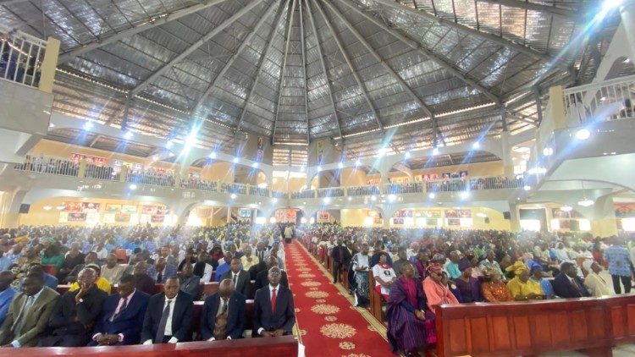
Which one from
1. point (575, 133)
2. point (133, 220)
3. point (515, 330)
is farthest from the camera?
point (133, 220)

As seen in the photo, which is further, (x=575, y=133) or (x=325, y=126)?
(x=325, y=126)

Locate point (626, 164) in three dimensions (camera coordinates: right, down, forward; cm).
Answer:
(678, -31, 619)

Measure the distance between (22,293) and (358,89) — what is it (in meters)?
19.1

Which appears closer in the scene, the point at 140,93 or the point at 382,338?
the point at 382,338

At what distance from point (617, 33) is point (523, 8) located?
10.2 ft

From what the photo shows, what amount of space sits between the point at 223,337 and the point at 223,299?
40 centimetres

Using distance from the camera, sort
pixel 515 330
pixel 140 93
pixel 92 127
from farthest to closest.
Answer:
pixel 140 93, pixel 92 127, pixel 515 330

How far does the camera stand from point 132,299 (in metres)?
3.21

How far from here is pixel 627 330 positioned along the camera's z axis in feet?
12.8

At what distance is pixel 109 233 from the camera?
9758 millimetres

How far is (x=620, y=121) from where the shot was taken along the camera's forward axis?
207 inches

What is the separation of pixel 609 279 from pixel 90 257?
13529 millimetres

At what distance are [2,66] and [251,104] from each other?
16986 mm

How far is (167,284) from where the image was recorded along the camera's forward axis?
10.4ft

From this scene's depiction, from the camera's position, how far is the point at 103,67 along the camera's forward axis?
14414 millimetres

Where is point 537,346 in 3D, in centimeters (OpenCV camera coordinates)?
(281, 215, 361)

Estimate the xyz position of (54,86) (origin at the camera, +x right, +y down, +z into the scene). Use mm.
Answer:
(-13301, -4648, 14289)

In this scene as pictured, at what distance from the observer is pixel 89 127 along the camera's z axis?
45.6 ft

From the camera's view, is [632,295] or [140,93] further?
[140,93]

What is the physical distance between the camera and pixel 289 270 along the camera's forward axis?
397 inches

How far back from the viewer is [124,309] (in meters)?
3.14

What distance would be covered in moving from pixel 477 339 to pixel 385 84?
1719 cm
